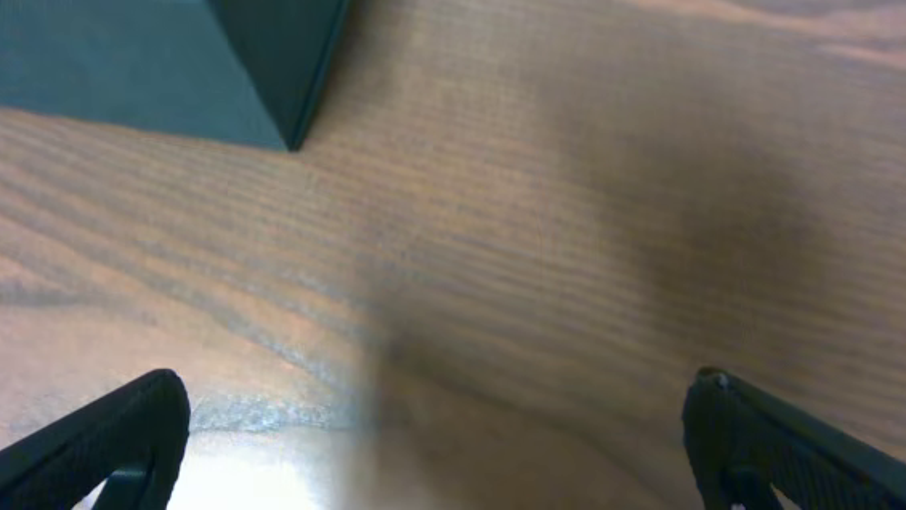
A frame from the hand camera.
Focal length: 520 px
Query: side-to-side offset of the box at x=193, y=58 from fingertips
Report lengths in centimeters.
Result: 6.8 centimeters left or so.
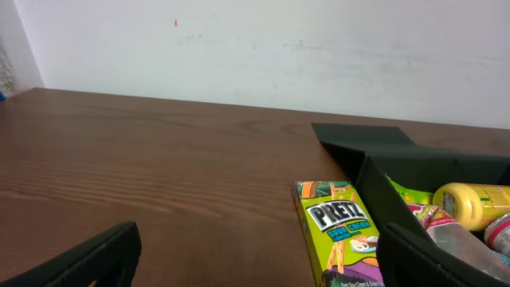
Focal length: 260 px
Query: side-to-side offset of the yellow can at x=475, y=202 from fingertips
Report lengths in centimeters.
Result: 24.9 centimeters right or so.
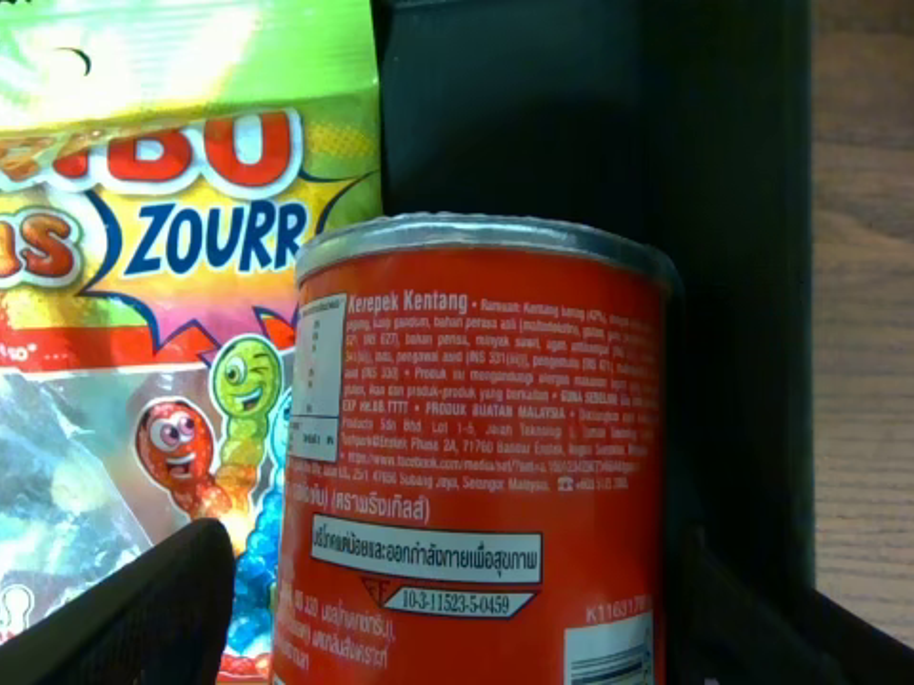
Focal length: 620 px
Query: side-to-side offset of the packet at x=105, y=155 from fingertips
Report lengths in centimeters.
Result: 6.8 centimeters left or so.
